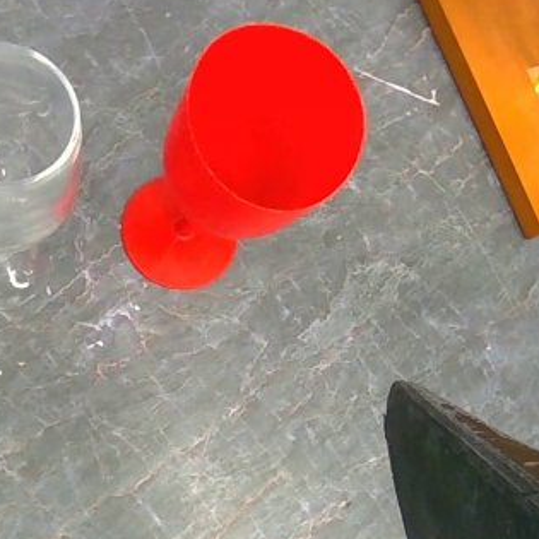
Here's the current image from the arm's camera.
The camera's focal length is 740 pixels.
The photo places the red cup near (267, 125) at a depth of 14.4 in.
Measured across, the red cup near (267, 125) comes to 2.8 in.
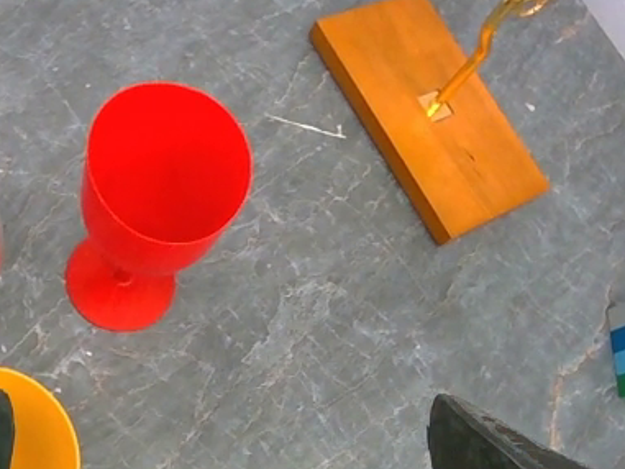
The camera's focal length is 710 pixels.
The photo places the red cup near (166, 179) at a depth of 15.5 in.
